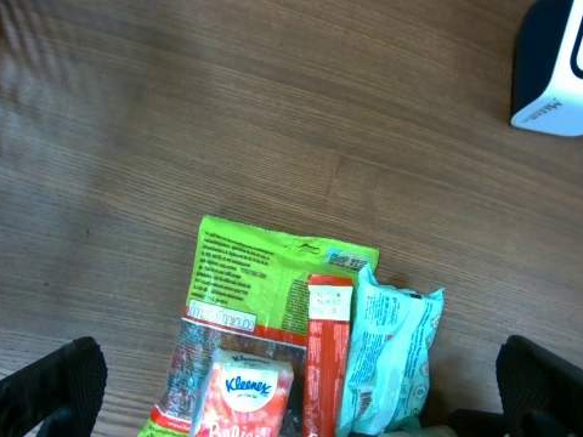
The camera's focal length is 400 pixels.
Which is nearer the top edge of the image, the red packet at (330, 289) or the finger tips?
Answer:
the red packet at (330, 289)
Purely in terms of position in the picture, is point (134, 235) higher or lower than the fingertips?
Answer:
higher
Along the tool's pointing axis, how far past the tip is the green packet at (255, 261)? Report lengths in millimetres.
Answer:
173
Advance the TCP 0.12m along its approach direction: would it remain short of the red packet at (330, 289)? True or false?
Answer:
true
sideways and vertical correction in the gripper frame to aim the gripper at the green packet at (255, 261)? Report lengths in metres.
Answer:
left 0.03, then down 0.08
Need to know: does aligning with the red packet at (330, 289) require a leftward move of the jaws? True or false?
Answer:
false
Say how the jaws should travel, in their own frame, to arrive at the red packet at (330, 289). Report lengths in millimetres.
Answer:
right 21, then down 101, then forward 166
